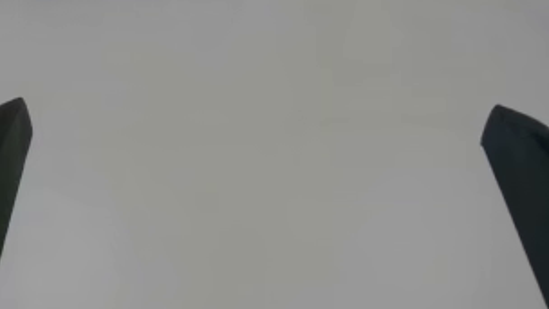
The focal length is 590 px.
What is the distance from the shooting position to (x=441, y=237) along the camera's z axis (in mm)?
288

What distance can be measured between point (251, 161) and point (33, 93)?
14.5 cm

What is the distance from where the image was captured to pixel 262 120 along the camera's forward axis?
340mm

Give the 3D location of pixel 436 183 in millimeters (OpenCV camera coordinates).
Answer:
(82, 15, 313)

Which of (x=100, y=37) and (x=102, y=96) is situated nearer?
(x=102, y=96)

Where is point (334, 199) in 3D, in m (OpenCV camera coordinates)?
(0.029, 0.023, 0.300)

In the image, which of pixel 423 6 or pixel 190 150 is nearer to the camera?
pixel 190 150

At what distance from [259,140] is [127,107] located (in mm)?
82

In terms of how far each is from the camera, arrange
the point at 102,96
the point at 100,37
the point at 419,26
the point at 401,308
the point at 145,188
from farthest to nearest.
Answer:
1. the point at 419,26
2. the point at 100,37
3. the point at 102,96
4. the point at 145,188
5. the point at 401,308

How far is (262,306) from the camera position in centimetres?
25.4

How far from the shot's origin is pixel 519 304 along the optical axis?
0.869 feet

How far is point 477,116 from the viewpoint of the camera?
0.354m

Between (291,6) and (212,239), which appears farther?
(291,6)

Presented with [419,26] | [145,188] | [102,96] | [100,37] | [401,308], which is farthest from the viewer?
[419,26]

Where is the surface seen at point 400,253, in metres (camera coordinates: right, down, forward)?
(0.057, 0.046, 0.280)

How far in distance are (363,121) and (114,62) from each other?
0.162 meters

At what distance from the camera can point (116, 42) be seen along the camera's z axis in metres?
0.385

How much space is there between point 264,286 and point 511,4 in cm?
30.9

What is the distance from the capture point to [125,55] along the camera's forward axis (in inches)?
14.79

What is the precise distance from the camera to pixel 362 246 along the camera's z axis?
0.920 ft

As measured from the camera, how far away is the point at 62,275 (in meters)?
0.255

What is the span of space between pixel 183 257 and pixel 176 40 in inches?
6.97

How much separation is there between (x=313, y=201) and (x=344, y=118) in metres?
0.069
